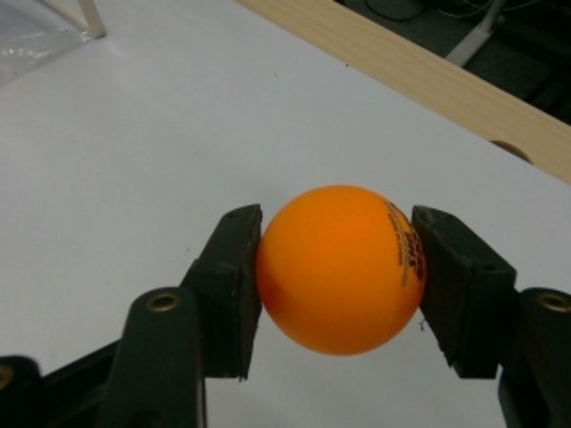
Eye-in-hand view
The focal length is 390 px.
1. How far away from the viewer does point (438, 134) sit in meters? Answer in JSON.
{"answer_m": 0.277}
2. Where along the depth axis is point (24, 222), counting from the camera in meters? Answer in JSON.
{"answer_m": 0.223}
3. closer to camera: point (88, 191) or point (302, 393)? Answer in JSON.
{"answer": "point (302, 393)"}
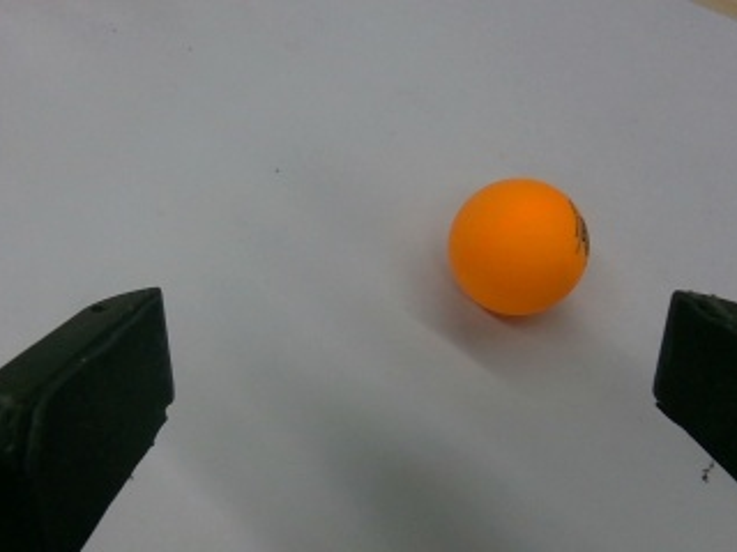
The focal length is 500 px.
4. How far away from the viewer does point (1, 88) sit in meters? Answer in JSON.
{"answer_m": 0.204}
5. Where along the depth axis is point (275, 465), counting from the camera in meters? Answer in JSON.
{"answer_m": 0.139}
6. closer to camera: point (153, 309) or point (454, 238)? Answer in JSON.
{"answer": "point (153, 309)"}
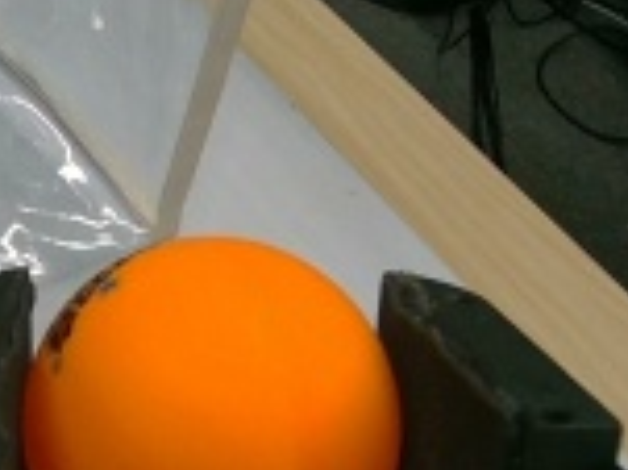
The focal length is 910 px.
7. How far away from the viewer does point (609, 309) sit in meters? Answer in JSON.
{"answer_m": 0.474}
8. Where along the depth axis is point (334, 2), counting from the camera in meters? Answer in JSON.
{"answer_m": 1.645}
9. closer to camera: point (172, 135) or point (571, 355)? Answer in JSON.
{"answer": "point (172, 135)"}
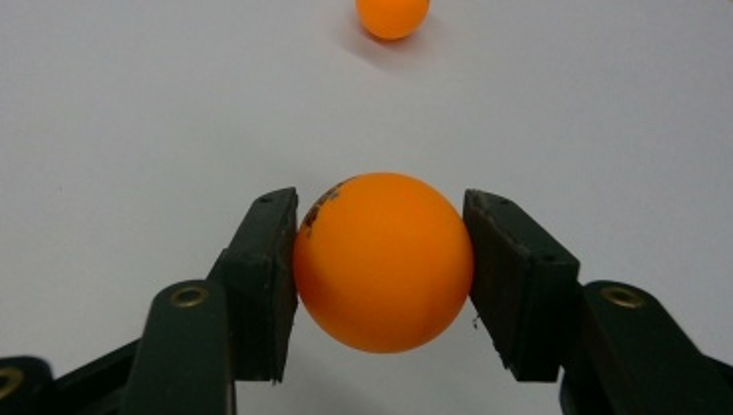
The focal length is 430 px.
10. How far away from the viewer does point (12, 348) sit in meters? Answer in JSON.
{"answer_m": 0.150}
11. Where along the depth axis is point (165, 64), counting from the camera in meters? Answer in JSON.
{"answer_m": 0.215}
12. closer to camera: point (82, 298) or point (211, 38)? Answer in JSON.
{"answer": "point (82, 298)"}
